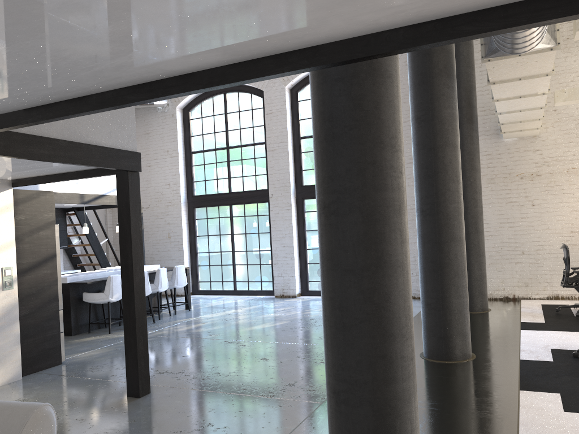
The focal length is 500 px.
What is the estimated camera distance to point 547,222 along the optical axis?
9093 millimetres

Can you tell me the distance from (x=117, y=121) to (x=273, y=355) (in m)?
3.31

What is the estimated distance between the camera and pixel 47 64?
6.76ft

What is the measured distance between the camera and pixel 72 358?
260 inches

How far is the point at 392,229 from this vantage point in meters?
2.74

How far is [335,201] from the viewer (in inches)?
109

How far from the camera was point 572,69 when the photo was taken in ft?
29.2

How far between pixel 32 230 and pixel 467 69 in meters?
7.01

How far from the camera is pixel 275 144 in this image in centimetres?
1139

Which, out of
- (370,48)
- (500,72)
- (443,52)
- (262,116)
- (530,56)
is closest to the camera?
(370,48)

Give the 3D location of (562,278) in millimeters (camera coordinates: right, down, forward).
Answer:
(4327, 857, 7935)

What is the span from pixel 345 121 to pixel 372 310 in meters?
1.03

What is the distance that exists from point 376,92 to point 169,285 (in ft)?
25.7

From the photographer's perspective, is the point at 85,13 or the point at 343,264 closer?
the point at 85,13

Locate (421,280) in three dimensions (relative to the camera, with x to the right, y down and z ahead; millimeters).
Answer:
(1507, 631, 5724)

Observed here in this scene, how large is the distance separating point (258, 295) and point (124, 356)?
555cm

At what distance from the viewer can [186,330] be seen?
8.06 meters

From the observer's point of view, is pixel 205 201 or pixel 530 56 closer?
pixel 530 56

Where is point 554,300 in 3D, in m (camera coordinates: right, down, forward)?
(4.76, 1.37, 8.98)

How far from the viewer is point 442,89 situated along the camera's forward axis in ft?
18.1

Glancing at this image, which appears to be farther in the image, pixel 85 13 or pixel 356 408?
pixel 356 408

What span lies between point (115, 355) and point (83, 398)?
172 cm

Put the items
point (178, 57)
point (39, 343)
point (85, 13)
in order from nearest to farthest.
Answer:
point (85, 13) → point (178, 57) → point (39, 343)
